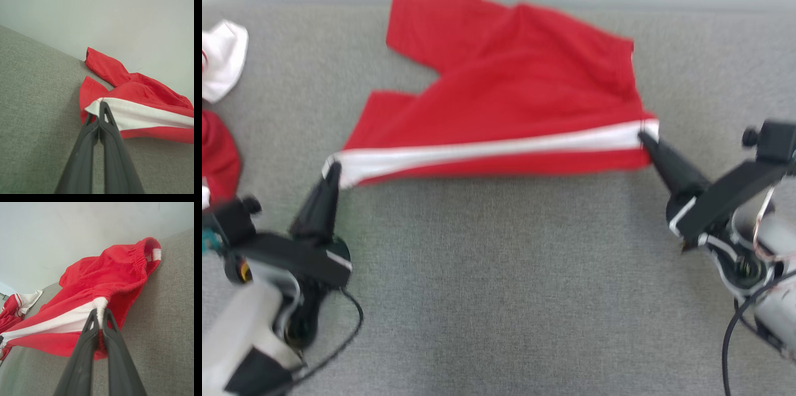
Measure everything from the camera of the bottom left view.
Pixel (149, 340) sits 0.128 metres from the camera.
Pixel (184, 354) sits 0.101 metres from the camera.
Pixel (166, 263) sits 0.169 metres from the camera.
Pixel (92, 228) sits 0.424 metres from the camera.
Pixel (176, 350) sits 0.106 metres from the camera.
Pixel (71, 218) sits 0.421 metres from the camera.
